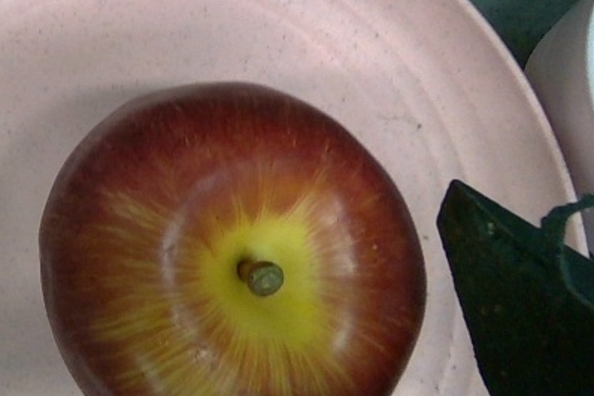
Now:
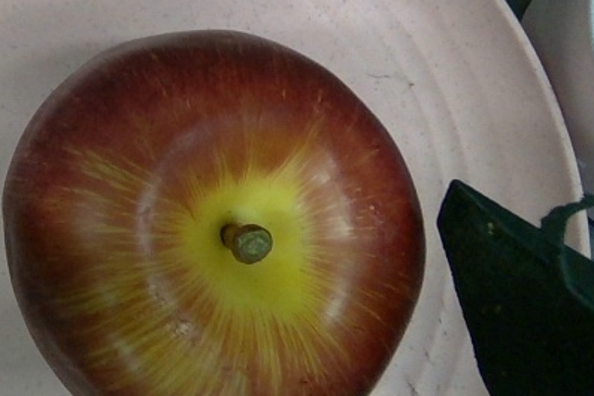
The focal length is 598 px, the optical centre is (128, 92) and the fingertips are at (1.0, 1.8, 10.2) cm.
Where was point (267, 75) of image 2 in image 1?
[279, 126]
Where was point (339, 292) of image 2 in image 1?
[345, 324]
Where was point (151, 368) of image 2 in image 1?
[174, 390]
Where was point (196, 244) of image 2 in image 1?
[215, 278]
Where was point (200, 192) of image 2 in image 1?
[219, 231]
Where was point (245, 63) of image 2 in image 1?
[259, 115]
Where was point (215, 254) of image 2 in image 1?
[232, 287]
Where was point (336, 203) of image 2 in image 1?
[342, 243]
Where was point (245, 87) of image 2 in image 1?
[259, 137]
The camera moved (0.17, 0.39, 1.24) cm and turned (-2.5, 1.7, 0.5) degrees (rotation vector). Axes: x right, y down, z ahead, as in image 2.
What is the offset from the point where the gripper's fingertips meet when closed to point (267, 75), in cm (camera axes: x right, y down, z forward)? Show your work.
Same point in image 1: (279, 126)
Lens distortion: small
With the camera's turn undone = (279, 126) rotated by (2.5, -1.7, -0.5) degrees = (260, 98)
Shift in y = 98 - 75 = 23 px
Pixels from centre = 98 - 92 = 6 px
Depth = (focal length * move down - pixels from centre * move ahead) / shift = (598 * 0.39 - 6 * 1.24) / 23 = (233.22 - 7.44) / 23 = 225.78 / 23 = 9.8 cm
Right of the camera = (x - centre x) * depth / focal length = (267 - 128) * 9.8 / 598 = 2.3 cm
Down from the camera = (y - centre y) * depth / focal length = (75 - 92) * 9.8 / 598 = -0.3 cm
Offset = (right, down, depth) - fingertips = (2.3, -0.3, 9.8) - (1.0, 1.8, 10.2) = (1.3, -2.1, -0.4) cm
Between the fingers? no
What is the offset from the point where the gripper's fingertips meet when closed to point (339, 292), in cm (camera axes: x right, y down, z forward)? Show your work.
Same point in image 1: (345, 324)
Lens distortion: small
With the camera's turn undone = (345, 324) rotated by (2.5, -1.7, -0.5) degrees = (324, 291)
Shift in x = 324 - 339 = -15 px
Pixels from centre = 324 - 128 = 196 px
Depth = (focal length * move right - pixels from centre * move ahead) / shift = (598 * 0.17 - 196 * 1.24) / (-15) = (101.66 - 243.04) / (-15) = -141.38 / (-15) = 9.4 cm
Right of the camera = (x - centre x) * depth / focal length = (339 - 128) * 9.4 / 598 = 3.3 cm
Down from the camera = (y - centre y) * depth / focal length = (292 - 92) * 9.4 / 598 = 3.1 cm
Offset = (right, down, depth) - fingertips = (3.3, 3.1, 9.4) - (1.0, 1.8, 10.2) = (2.3, 1.3, -0.8) cm
Between the fingers? maybe
